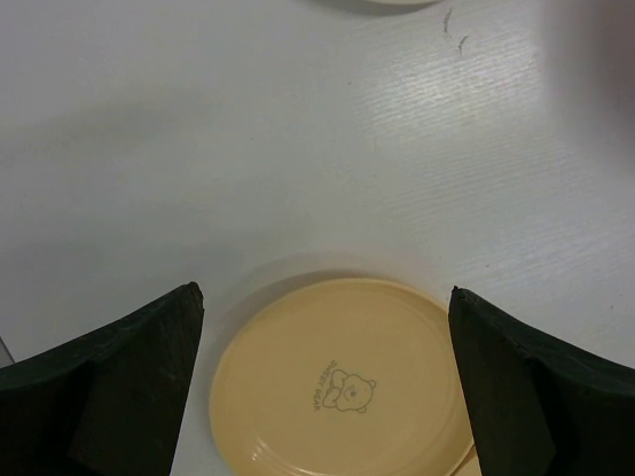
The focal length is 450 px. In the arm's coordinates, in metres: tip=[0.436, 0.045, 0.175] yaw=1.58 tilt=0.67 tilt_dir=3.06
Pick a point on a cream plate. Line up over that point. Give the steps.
Cream plate: pixel (338, 413)
Where the gripper would land: (320, 223)
Gap right in the picture ≈ 0.012 m
Gap up in the picture ≈ -0.147 m
Picture right, in the arm's axes = (cos(yaw), sin(yaw)) = (cos(1.58), sin(1.58)) = (-0.009, 1.000)
Picture up, in the arm's axes = (-sin(yaw), cos(yaw)) = (-1.000, -0.009)
Move = gap right × picture right + gap up × picture up = 0.012 × (-0.009, 1.000) + (-0.147) × (-1.000, -0.009) = (0.147, 0.013) m
Target = tip + move = (0.436, 0.045) + (0.147, 0.013) = (0.583, 0.058) m
Distance to move = √(0.147² + 0.013²) = 0.148 m
Lined up already (within 0.02 m)? 0.148 ≥ 0.02, so no
